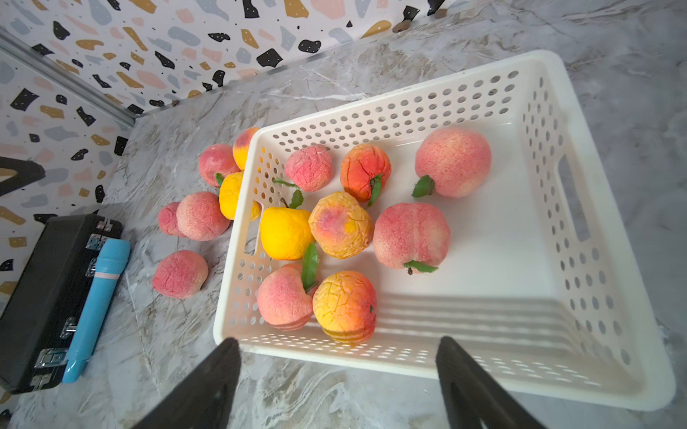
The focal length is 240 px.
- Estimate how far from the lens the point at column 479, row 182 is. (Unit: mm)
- 240 mm
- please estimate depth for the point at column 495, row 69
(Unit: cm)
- 23.9 cm
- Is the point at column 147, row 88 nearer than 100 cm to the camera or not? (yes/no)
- yes
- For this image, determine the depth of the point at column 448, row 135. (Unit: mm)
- 244 mm
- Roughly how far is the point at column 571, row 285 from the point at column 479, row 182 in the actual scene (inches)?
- 4.4 in
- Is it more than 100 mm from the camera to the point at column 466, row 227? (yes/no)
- yes
